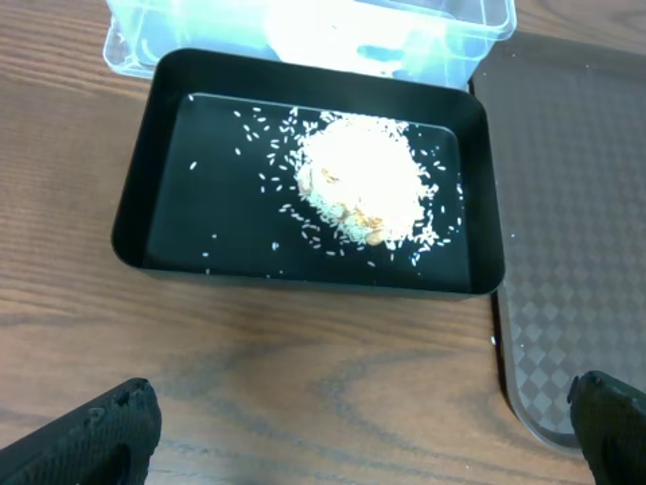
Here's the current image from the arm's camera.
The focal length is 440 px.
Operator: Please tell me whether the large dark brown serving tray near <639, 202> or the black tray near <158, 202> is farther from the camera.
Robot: large dark brown serving tray
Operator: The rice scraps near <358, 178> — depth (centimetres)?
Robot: 36.6
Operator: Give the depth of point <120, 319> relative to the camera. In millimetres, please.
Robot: 307
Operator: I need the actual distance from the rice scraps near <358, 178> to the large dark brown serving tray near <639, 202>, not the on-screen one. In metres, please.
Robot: 0.278
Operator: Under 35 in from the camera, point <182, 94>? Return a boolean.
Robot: true
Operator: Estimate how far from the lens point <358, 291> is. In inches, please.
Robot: 13.0
